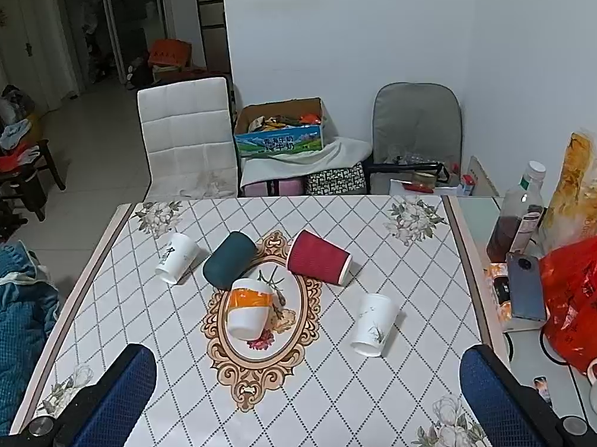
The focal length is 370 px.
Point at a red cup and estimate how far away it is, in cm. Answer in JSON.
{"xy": [318, 256], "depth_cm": 67.5}
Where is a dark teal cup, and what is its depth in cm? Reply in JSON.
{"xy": [229, 259], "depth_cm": 69.8}
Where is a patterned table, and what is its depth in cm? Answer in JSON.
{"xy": [323, 427], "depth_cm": 50.2}
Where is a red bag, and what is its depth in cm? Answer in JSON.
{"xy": [596, 290], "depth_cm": 47.2}
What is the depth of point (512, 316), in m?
0.565
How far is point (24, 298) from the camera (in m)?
0.929
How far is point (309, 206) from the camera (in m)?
0.889
